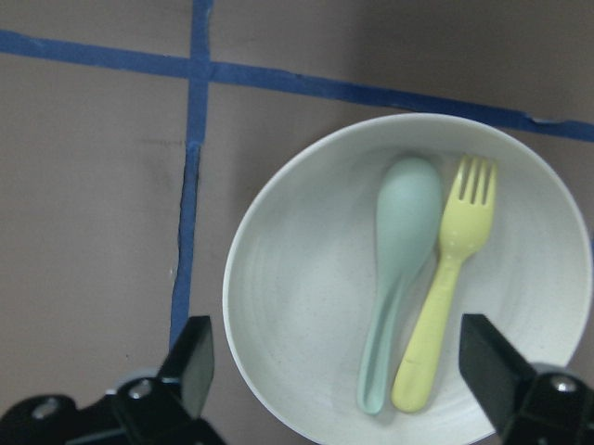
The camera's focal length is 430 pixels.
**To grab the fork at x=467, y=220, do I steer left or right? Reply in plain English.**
I'm going with right.

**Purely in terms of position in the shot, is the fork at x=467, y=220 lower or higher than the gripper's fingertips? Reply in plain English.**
In the shot, the fork at x=467, y=220 appears higher than the gripper's fingertips.

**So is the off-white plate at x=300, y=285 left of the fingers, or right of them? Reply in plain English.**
Confirmed: left.

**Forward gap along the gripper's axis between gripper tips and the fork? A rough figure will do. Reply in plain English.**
Around 8cm forward.

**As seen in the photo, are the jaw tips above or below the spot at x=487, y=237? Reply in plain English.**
In the photo, the jaw tips are below the spot at x=487, y=237.

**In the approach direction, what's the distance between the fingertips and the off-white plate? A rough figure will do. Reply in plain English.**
About 9cm, forward only.

